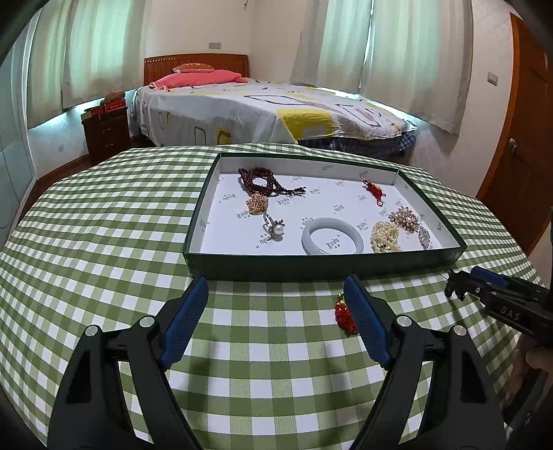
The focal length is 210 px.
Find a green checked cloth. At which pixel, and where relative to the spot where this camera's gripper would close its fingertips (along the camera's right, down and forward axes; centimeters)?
(103,224), offset (-22.8, -3.3, 8.2)

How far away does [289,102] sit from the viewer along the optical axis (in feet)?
2.101

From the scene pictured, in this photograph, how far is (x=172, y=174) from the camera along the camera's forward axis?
0.326 metres

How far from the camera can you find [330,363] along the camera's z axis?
13.1cm

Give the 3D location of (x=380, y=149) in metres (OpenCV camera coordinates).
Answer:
(0.558, -0.398, 1.010)

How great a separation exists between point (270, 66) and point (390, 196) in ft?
8.347

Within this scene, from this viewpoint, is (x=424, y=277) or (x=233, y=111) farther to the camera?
(x=233, y=111)

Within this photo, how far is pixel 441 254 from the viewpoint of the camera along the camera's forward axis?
193 millimetres

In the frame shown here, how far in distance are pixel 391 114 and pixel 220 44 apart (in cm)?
219.3

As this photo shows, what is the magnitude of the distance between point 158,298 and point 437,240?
36.2 centimetres

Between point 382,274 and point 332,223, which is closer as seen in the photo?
point 382,274

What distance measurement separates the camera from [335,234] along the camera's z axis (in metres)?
0.243

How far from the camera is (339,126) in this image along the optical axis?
0.639m

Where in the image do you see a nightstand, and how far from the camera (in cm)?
[107,129], 131.8 cm

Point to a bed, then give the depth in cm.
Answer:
[269, 107], 52.1 cm

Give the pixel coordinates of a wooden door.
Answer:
(522, 138)

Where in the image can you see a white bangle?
[332, 235]

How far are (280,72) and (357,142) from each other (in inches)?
74.66

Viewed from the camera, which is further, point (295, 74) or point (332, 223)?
point (295, 74)

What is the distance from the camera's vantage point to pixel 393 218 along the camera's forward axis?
0.920ft

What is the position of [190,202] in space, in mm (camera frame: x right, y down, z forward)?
(-115, -28, 268)

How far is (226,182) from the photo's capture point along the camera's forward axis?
1.014ft

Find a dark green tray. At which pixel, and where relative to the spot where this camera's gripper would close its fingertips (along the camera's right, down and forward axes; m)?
(321, 265), offset (0.038, 0.000, 0.045)
